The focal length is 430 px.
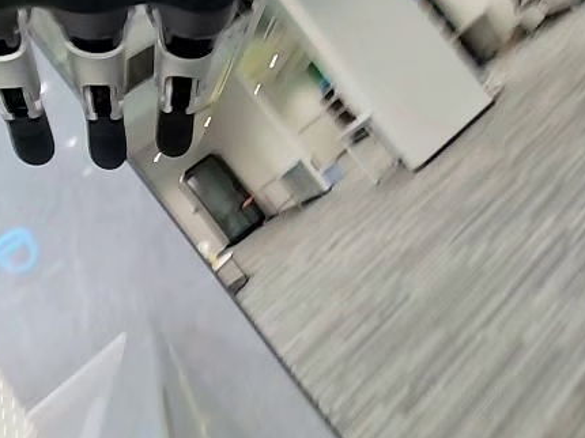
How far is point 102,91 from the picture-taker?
0.454 feet

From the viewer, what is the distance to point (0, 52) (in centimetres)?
12.7

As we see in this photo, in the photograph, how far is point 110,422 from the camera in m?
0.23

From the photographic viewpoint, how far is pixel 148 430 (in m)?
0.21

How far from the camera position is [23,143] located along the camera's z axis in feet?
0.54

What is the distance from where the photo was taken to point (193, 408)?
0.26 metres

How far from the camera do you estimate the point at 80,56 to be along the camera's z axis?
4.88 inches

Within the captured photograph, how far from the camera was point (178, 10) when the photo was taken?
0.238 feet

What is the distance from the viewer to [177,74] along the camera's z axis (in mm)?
109
